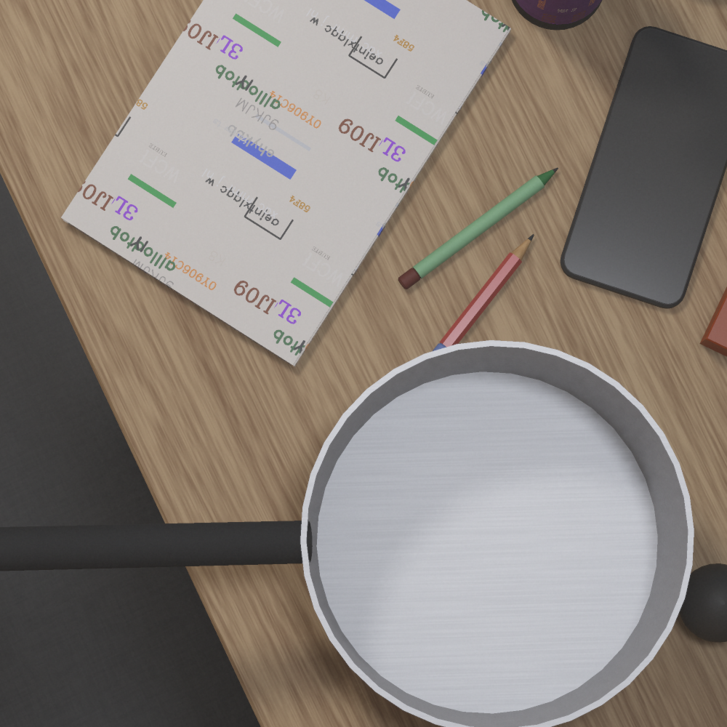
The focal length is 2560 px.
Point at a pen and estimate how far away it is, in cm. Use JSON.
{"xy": [475, 229], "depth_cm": 142.5}
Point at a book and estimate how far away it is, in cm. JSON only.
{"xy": [281, 151], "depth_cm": 142.7}
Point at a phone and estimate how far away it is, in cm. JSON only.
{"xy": [653, 171], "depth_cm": 142.8}
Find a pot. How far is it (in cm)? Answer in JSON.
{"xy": [463, 537], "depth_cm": 141.3}
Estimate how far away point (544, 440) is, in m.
1.418
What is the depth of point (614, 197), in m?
1.426
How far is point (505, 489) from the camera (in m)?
1.415
